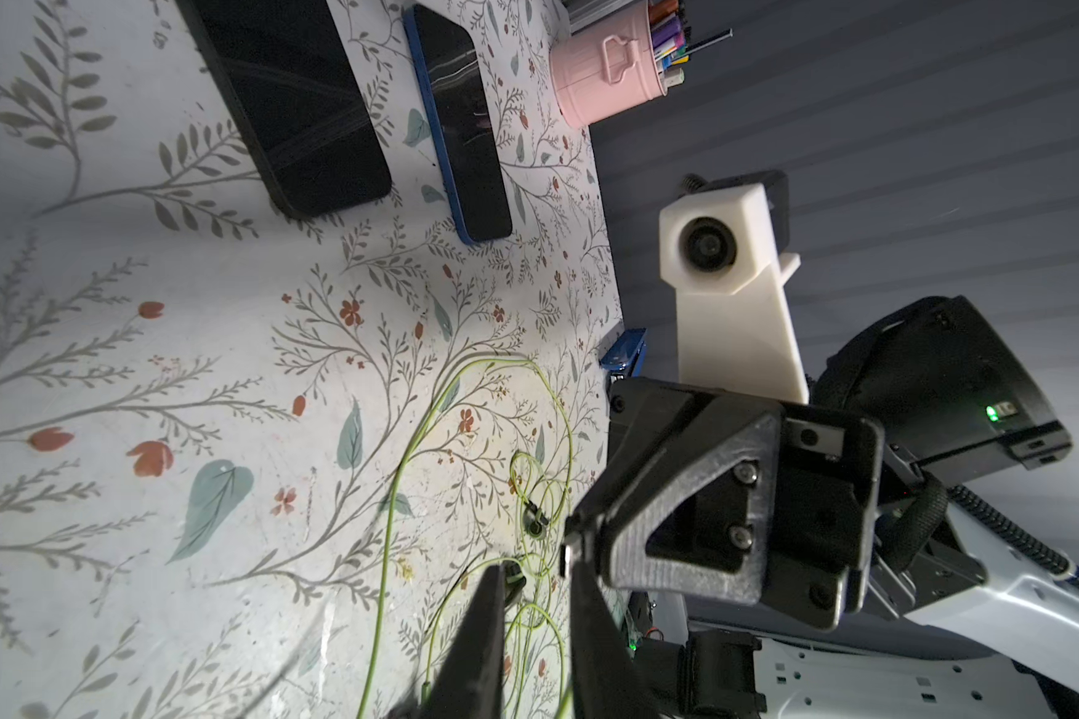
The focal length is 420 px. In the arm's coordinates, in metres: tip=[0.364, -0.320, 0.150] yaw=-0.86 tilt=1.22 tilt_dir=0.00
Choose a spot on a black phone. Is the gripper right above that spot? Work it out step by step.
Black phone: pixel (283, 95)
Spot straight below the gripper: (230, 552)
Offset right in the image ≈ -0.022 m (as if seen from straight overhead; perspective puts the point's pixel right of the landing spot)
Offset up in the image ≈ 0.180 m
Image right, in the arm's axes = (cos(yaw), sin(yaw)) = (cos(-0.86), sin(-0.86)) = (0.652, -0.758)
Image up, in the arm's axes = (-sin(yaw), cos(yaw)) = (0.758, 0.652)
Move = offset right × image right + offset up × image up = -0.022 × (0.652, -0.758) + 0.180 × (0.758, 0.652) = (0.122, 0.134) m
New position = tip + move = (0.364, -0.320) + (0.122, 0.134) = (0.486, -0.186) m
Distance to move = √(0.122² + 0.134²) = 0.181 m
Lined up (within 0.02 m)? 0.181 ≥ 0.02, so no
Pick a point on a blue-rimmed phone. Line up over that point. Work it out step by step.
Blue-rimmed phone: pixel (462, 126)
Spot straight below the gripper: (230, 552)
Offset right in the image ≈ 0.091 m
Offset up in the image ≈ 0.258 m
Image right, in the arm's axes = (cos(yaw), sin(yaw)) = (cos(-0.86), sin(-0.86)) = (0.652, -0.758)
Image up, in the arm's axes = (-sin(yaw), cos(yaw)) = (0.758, 0.652)
Move = offset right × image right + offset up × image up = 0.091 × (0.652, -0.758) + 0.258 × (0.758, 0.652) = (0.255, 0.099) m
New position = tip + move = (0.364, -0.320) + (0.255, 0.099) = (0.619, -0.221) m
Distance to move = √(0.255² + 0.099²) = 0.274 m
Lined up before the move (within 0.02 m)? 0.274 ≥ 0.02, so no
